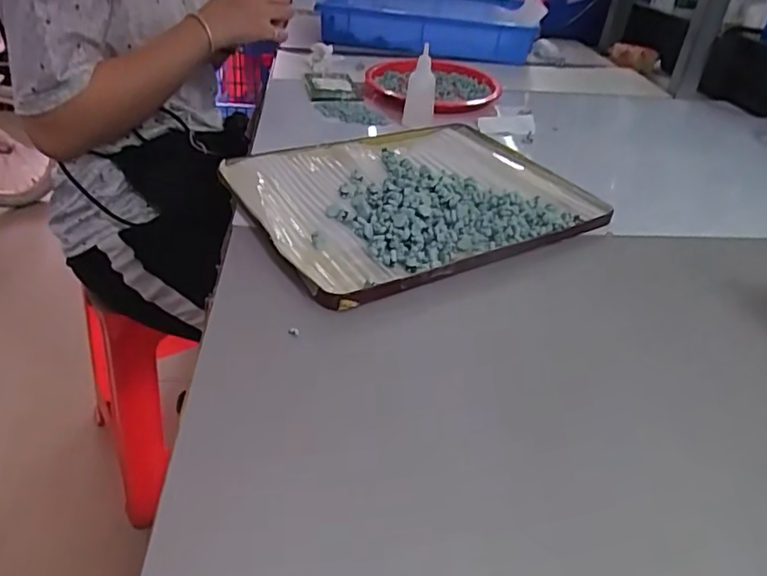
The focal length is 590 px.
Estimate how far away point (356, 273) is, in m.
0.540
